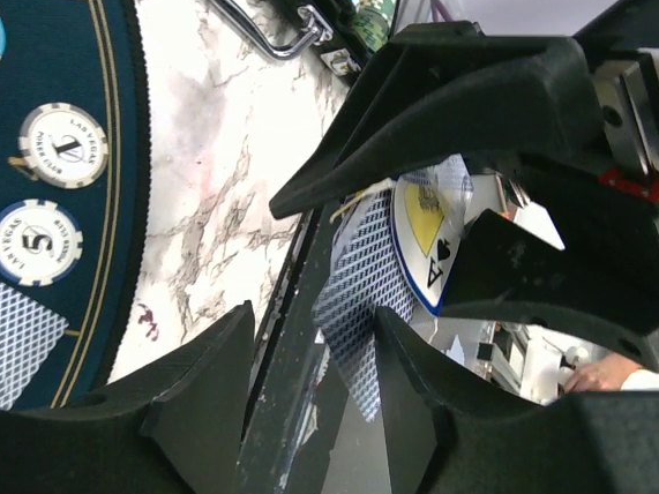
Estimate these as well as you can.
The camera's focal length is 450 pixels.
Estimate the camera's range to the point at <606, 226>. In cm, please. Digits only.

13.0

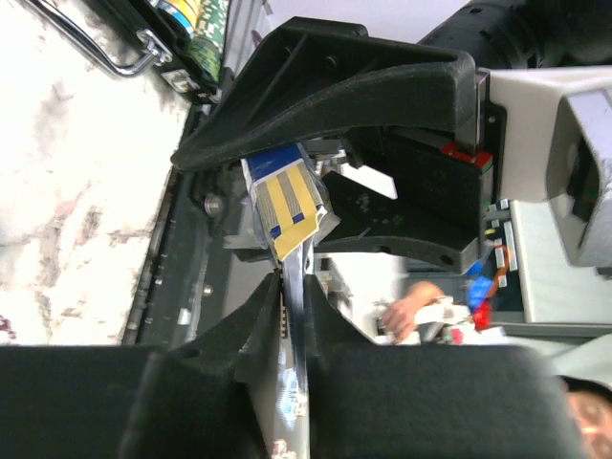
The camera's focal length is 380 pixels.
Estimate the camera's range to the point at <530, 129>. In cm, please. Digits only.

13.1

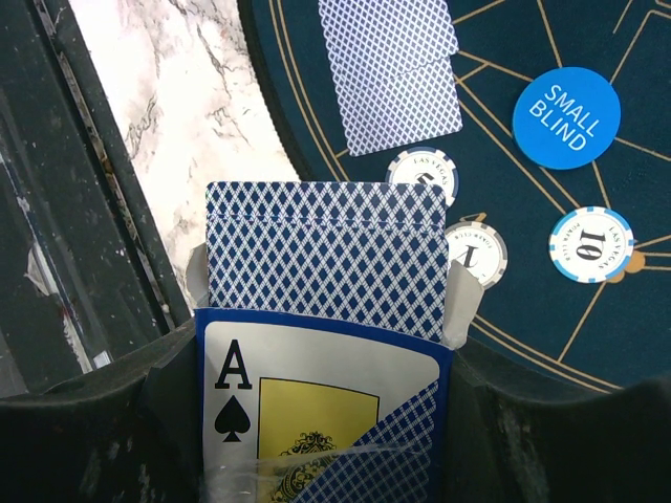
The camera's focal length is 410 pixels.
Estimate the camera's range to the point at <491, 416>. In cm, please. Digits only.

6.8

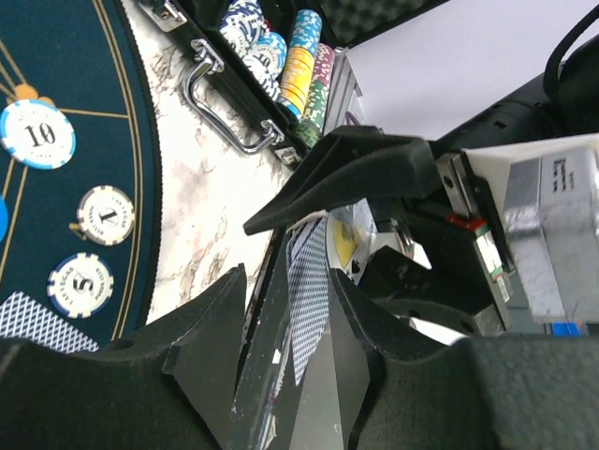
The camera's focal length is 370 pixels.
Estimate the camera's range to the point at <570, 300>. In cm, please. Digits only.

10.5

